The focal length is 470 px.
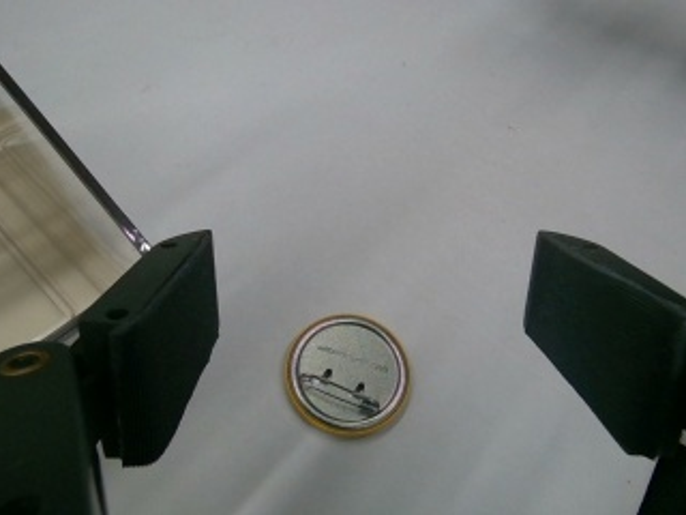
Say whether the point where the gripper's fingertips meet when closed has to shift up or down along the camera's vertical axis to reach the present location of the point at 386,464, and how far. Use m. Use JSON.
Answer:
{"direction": "down", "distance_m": 0.065}

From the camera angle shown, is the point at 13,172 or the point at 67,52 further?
the point at 67,52

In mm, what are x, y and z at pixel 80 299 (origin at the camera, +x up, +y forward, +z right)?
(-15, 170, -96)

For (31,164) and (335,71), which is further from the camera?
(335,71)

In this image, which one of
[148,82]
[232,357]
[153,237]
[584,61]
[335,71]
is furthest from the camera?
[584,61]

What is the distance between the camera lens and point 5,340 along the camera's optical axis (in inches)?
6.26

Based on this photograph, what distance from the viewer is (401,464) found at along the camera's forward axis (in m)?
0.150

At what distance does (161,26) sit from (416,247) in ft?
0.658

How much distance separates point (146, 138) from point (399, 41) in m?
0.165

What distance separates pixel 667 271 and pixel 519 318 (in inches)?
3.18

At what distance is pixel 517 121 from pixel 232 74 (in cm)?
15.8

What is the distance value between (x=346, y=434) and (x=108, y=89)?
0.202 metres

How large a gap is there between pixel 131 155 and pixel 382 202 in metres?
0.115

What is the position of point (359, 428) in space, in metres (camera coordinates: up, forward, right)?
(-0.057, 0.154, 0.005)

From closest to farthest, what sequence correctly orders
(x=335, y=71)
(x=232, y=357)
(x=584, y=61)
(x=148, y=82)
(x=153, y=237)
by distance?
(x=232, y=357) → (x=153, y=237) → (x=148, y=82) → (x=335, y=71) → (x=584, y=61)

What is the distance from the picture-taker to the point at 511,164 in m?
0.236

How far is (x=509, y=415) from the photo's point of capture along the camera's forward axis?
0.163 meters

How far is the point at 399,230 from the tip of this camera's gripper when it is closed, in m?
0.095

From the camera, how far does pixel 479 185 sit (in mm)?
225

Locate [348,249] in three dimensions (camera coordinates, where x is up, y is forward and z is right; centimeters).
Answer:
(0.3, 19.5, 0.2)

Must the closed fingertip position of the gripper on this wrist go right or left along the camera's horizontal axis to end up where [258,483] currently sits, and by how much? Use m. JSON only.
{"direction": "left", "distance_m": 0.036}

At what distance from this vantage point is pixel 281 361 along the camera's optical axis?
16.6 centimetres

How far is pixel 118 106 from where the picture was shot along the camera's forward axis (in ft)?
0.742

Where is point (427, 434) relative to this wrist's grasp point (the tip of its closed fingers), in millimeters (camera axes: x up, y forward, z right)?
(-58, 45, 19)

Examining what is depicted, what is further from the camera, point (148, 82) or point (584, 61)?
point (584, 61)

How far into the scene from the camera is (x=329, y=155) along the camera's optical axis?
0.224 metres

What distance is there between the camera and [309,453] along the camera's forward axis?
14.9 cm
